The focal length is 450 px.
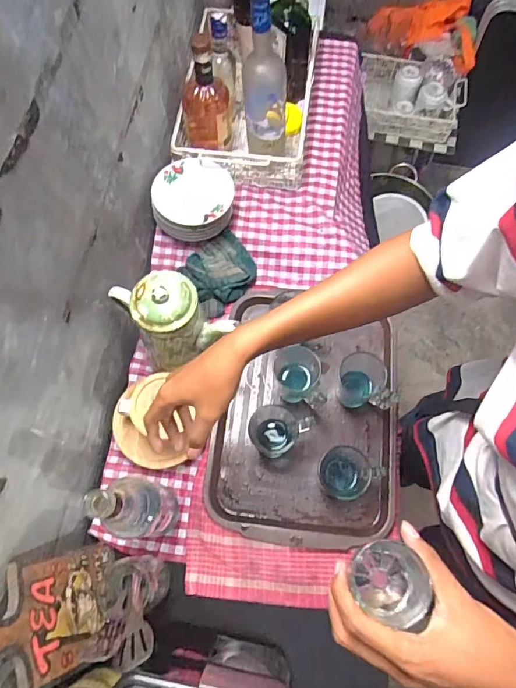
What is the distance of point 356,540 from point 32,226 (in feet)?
2.02

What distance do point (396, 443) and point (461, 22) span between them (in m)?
1.51

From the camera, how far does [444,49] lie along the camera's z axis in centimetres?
148.6

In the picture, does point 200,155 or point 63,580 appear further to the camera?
point 200,155

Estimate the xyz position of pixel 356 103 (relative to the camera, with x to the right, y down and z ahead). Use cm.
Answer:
(22.9, -56.1, 104.9)

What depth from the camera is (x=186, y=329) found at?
2.175 feet

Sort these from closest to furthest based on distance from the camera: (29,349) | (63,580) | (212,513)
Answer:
1. (29,349)
2. (63,580)
3. (212,513)

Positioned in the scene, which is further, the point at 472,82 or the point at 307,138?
the point at 472,82

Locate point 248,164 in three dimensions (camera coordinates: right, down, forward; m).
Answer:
(-0.017, -0.341, 0.853)

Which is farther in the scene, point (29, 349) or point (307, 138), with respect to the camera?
point (307, 138)

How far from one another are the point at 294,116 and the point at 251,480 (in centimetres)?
75.7

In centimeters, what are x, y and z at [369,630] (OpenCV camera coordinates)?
(7.6, 19.4, 30.4)

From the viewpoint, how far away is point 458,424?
57.2 cm

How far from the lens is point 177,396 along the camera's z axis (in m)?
0.46

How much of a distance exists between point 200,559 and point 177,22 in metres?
0.98

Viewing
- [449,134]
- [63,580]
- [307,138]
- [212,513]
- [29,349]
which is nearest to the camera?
[29,349]

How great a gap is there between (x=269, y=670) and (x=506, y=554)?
1.164ft

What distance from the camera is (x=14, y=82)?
43.2 cm

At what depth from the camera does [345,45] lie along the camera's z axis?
41.46 inches

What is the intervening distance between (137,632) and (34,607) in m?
0.13

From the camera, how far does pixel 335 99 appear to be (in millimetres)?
1021

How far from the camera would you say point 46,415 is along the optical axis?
577mm

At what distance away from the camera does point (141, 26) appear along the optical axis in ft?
2.36
